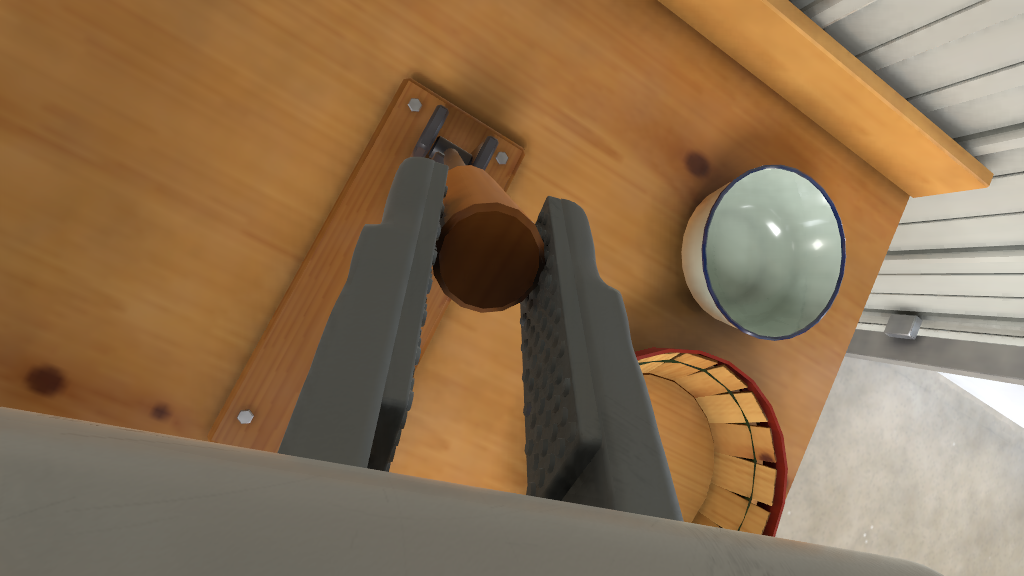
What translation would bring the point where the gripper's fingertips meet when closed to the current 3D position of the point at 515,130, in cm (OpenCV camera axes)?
(1.0, -11.7, 34.4)

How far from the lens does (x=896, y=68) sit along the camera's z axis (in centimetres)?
51.3

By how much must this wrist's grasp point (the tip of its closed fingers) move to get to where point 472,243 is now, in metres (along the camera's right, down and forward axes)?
(-0.001, 0.017, -0.035)

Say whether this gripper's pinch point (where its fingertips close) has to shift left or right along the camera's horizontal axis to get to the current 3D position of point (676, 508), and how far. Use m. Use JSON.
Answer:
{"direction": "right", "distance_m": 0.028}

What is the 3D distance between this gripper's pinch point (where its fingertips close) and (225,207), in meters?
0.355

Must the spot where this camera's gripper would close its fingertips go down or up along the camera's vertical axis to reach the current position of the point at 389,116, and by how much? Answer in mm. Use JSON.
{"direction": "up", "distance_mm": 113}

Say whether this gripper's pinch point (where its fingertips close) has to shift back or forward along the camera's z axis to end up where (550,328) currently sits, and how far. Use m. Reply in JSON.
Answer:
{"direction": "back", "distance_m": 0.045}

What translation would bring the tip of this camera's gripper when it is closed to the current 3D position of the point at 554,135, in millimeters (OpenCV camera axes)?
(46, -116, 356)

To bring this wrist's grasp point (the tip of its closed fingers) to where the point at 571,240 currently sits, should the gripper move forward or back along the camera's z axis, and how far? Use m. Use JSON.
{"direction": "back", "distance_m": 0.030}

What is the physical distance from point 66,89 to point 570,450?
486mm

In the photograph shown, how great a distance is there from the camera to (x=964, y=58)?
470mm

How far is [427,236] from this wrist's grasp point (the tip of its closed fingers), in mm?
49

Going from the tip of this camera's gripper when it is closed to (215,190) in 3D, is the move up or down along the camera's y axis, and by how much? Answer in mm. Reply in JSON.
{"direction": "up", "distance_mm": 50}

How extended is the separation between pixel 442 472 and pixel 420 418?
5.3cm

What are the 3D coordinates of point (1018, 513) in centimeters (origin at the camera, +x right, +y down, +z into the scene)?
(164.9, 73.4, 173.9)

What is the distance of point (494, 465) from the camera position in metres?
0.489

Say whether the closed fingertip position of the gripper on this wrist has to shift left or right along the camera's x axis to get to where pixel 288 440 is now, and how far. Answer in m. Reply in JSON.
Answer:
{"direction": "left", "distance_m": 0.018}

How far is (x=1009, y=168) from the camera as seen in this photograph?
56.4 centimetres

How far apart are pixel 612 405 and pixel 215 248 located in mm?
423

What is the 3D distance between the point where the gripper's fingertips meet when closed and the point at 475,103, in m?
0.362
